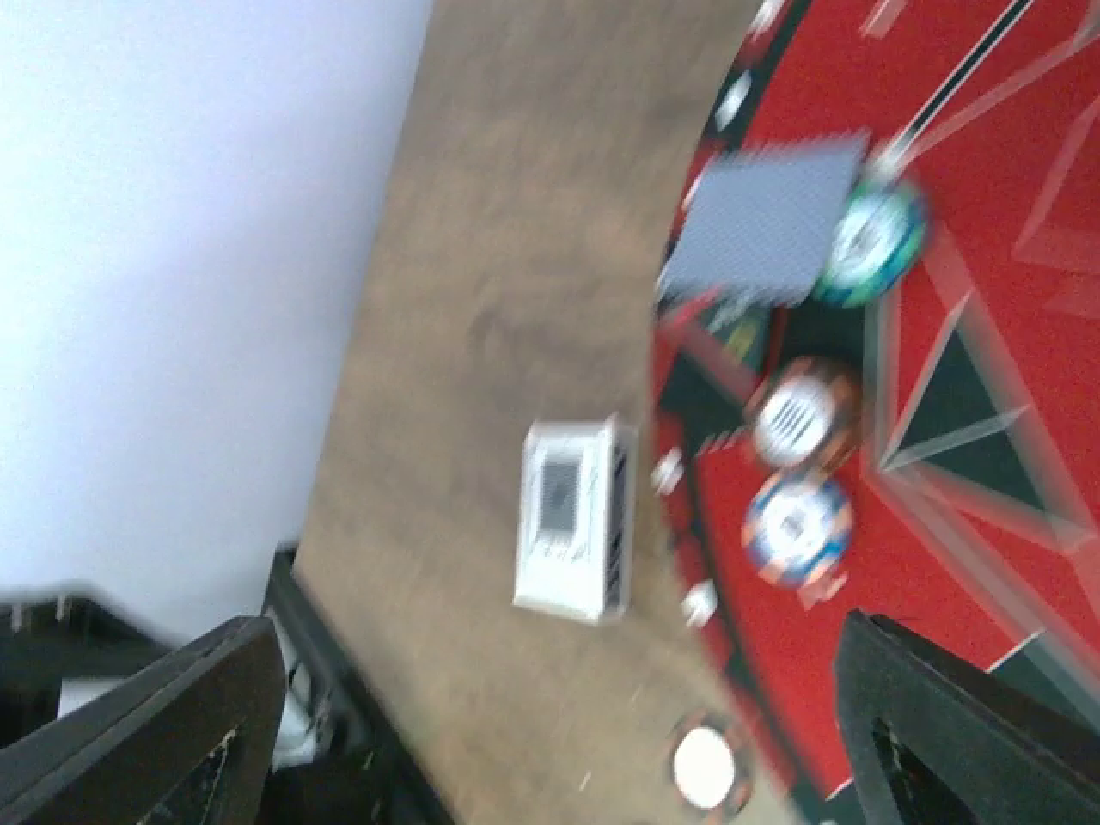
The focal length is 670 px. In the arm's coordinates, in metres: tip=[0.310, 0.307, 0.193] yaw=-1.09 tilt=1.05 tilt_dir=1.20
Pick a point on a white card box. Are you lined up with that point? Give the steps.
White card box: at (574, 545)
Where the gripper would land, going straight down: (990, 625)
Offset right in the picture ~ -0.169 m
Offset up in the picture ~ 0.033 m
Picture right, in the arm's axes = (cos(yaw), sin(yaw)) = (cos(-1.09), sin(-1.09)) = (0.462, -0.887)
Picture up, in the arm's axes = (-sin(yaw), cos(yaw)) = (0.887, 0.462)
Move = offset right * picture right + offset up * picture up = -0.169 * (0.462, -0.887) + 0.033 * (0.887, 0.462) = (-0.049, 0.165) m
New position = tip + move = (0.310, 0.307) + (-0.049, 0.165) = (0.261, 0.472) m
Distance to move = sqrt((-0.049)**2 + 0.165**2) = 0.172 m
Lined up (within 0.02 m)? 0.172 >= 0.02, so no
